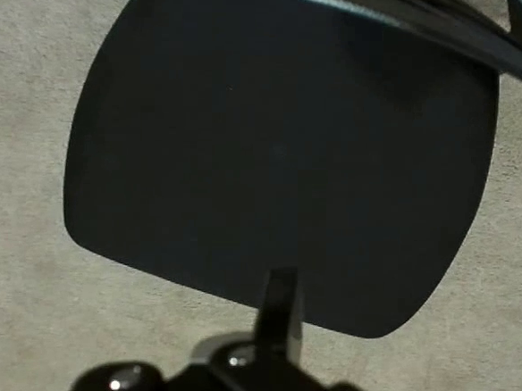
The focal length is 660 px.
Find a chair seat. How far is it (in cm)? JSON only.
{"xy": [281, 141], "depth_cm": 68.7}
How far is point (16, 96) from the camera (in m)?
1.178
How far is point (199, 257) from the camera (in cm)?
77.6
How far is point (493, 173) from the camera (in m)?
1.249
